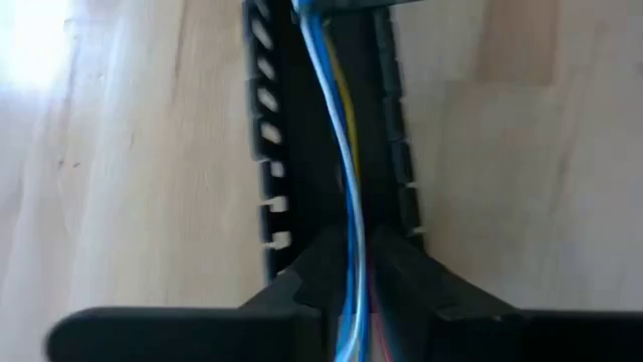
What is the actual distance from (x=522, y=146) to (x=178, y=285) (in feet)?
0.553

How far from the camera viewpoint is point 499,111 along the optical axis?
13.7 cm

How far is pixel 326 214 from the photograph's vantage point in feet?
0.425

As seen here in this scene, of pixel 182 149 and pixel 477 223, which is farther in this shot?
pixel 182 149

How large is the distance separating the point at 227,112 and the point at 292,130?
45 mm

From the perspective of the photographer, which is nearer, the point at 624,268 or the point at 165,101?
the point at 624,268

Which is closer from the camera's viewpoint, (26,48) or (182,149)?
(182,149)

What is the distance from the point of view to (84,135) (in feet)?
0.574

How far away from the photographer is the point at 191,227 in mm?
159

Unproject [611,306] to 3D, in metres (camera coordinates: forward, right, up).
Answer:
(0.124, 0.111, -0.047)

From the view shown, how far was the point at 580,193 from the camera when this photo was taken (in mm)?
129

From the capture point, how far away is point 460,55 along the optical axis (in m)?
0.141

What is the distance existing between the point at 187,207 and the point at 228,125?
0.149 ft

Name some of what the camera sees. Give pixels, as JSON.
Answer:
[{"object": "cables", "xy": [352, 201]}]

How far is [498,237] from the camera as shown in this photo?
13.3 centimetres

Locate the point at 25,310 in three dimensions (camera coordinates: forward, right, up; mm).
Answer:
(174, -160, -68)

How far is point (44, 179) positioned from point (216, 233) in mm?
108

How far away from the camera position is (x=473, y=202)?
0.136 m
